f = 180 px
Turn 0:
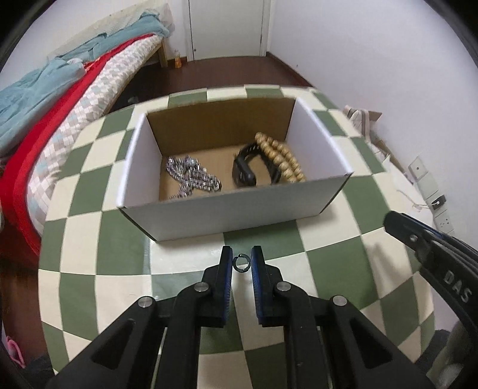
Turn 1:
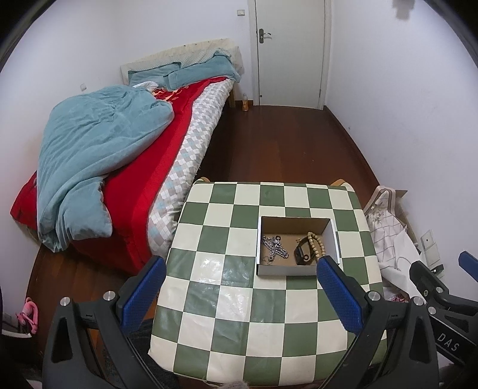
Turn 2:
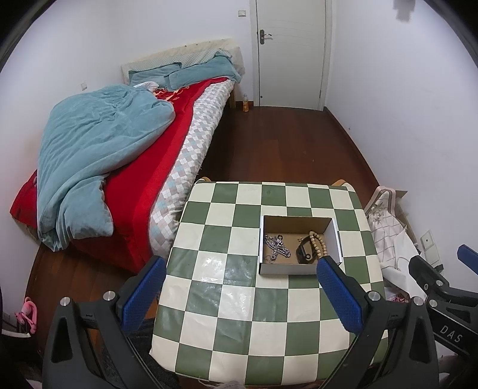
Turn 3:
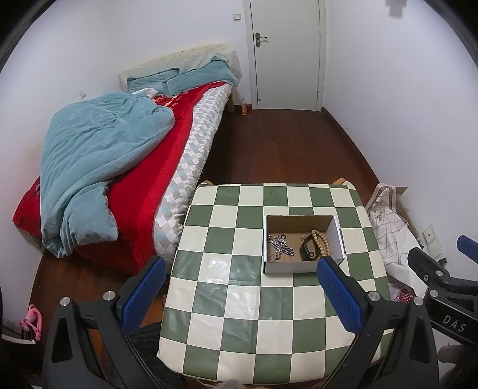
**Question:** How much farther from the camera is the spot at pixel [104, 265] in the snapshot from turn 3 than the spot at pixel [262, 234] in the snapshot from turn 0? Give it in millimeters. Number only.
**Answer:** 479

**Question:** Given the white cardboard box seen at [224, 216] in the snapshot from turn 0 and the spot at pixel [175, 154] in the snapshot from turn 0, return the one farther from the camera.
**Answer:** spot at pixel [175, 154] in the snapshot from turn 0

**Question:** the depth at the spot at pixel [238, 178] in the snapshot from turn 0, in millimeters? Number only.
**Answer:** 188

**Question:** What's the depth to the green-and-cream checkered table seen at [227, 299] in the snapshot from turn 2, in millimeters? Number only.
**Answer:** 368

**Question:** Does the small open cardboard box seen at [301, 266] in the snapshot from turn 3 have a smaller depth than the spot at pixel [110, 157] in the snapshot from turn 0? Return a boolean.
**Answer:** False

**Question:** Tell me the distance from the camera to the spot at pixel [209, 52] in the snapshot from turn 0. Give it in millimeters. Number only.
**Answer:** 1561

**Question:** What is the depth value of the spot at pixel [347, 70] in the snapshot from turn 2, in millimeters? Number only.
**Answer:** 1212

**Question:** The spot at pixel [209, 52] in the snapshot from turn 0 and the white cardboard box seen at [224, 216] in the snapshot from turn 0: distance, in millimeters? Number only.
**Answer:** 2264

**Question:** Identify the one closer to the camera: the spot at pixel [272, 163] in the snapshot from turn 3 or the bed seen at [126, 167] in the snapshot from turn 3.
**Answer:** bed seen at [126, 167] in the snapshot from turn 3

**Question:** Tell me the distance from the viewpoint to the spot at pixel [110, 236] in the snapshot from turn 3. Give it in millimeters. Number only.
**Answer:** 440

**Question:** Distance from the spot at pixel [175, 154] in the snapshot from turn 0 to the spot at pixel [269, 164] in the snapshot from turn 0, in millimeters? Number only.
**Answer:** 119

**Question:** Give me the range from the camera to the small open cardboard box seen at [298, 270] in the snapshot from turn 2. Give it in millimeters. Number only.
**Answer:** 366

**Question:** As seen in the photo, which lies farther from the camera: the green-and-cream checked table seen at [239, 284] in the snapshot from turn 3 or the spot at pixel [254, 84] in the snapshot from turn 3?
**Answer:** spot at pixel [254, 84] in the snapshot from turn 3

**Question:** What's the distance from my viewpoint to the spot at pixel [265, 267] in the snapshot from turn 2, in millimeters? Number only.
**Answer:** 370

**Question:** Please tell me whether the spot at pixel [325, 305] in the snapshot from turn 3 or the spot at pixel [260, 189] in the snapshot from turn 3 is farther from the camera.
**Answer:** spot at pixel [260, 189] in the snapshot from turn 3

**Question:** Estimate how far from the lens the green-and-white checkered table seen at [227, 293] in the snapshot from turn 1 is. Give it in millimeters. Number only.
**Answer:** 378

